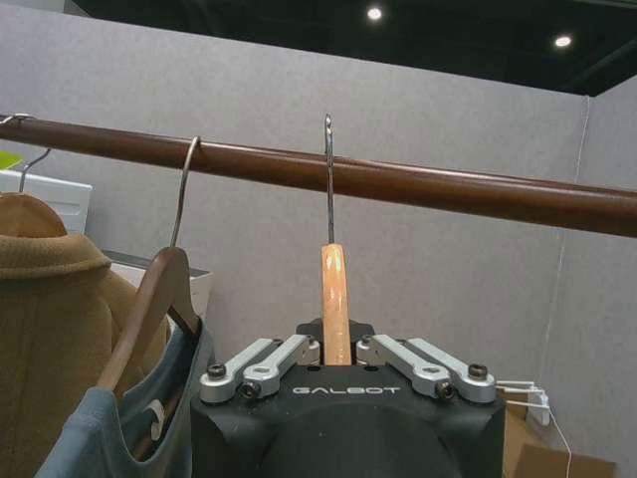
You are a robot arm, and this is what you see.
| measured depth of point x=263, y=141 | 1911 millimeters |
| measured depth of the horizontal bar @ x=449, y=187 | 222 millimeters |
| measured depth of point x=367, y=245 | 1915 millimeters |
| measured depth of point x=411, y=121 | 1845 millimeters |
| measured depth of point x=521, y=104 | 1813 millimeters |
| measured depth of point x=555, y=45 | 3815 millimeters |
